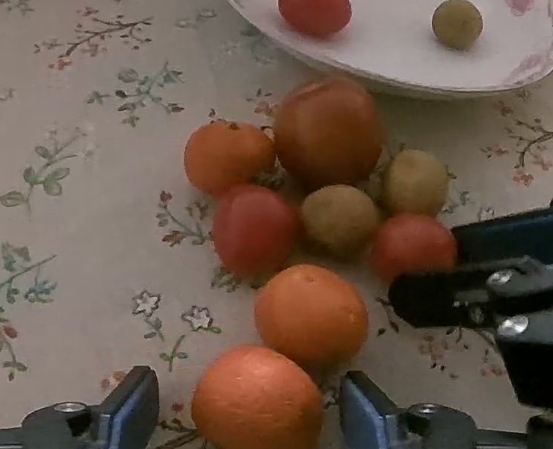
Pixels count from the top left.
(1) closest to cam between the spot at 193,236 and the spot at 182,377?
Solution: The spot at 182,377
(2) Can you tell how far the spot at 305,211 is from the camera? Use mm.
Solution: Around 195 millimetres
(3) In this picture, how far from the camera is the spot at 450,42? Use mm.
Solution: Around 267 millimetres
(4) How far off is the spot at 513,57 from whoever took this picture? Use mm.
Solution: Around 260 millimetres
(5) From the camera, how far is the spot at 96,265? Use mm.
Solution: Around 189 millimetres
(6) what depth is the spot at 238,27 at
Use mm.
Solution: Around 274 millimetres
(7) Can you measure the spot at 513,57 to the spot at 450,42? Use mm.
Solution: Around 34 millimetres
